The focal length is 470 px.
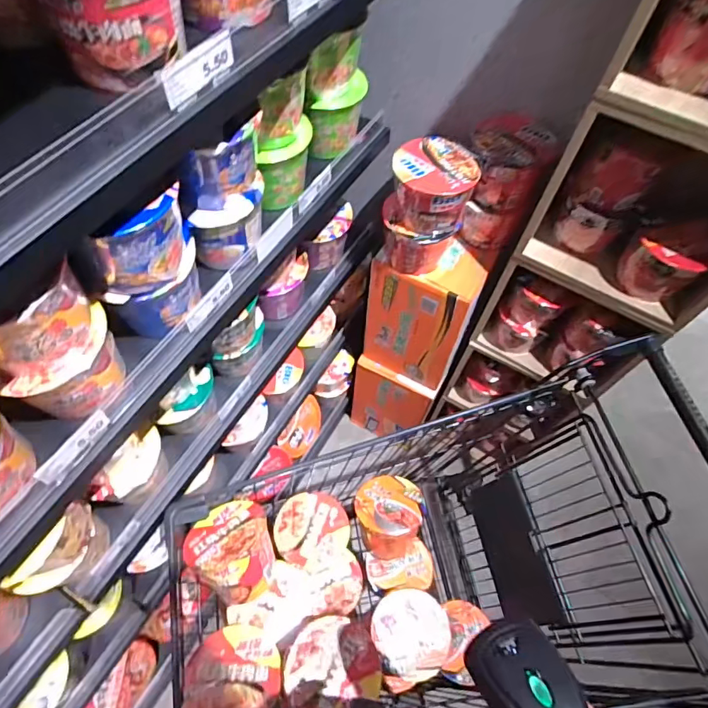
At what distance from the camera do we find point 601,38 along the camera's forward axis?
0.728 meters

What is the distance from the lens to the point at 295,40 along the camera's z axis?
1.748ft

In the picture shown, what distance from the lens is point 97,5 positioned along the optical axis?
373mm

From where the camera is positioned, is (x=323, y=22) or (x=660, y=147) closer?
(x=323, y=22)

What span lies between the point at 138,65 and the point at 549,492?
849 millimetres

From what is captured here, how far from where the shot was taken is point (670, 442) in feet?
5.184

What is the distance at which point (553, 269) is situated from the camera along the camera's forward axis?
82.2 cm

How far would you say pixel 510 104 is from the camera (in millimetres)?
866

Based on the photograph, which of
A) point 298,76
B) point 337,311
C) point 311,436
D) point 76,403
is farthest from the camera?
point 311,436

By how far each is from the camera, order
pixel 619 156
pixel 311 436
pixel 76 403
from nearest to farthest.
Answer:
pixel 76 403, pixel 619 156, pixel 311 436

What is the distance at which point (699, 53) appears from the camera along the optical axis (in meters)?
0.557

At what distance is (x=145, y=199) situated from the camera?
1.487 feet

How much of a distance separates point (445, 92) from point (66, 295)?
2.500 feet

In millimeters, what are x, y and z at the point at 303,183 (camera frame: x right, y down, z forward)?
(-79, -269, 749)

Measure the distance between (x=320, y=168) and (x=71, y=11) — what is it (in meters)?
0.417

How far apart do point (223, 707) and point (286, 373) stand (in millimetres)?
661

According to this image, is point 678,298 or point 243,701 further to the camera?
point 678,298

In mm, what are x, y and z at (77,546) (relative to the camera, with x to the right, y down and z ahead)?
(-368, 256, 631)

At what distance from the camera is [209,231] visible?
615 mm

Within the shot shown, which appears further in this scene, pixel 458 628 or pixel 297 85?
pixel 458 628

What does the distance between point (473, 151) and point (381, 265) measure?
0.277m

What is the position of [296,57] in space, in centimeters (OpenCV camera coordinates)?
(-6.8, -34.8, 55.4)

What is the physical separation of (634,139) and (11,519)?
2.960 feet
